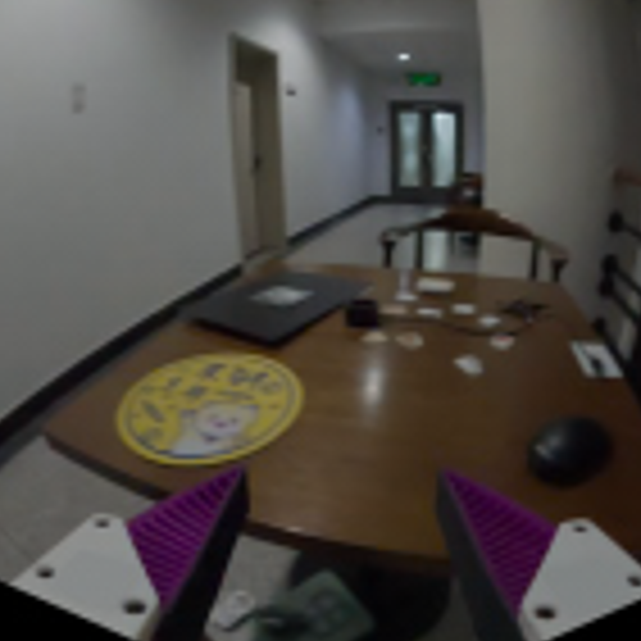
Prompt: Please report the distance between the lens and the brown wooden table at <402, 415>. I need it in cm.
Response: Approximately 40.9 centimeters.

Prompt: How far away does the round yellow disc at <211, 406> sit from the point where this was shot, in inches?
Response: 17.0 inches, roughly.

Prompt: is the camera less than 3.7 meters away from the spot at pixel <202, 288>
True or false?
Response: True.

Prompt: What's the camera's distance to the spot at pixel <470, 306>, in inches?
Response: It's roughly 26.8 inches from the lens.

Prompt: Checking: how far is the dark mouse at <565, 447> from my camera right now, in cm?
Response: Maybe 29.4 centimeters.

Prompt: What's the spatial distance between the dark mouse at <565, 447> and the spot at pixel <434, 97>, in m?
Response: Somewhere around 7.156 meters.

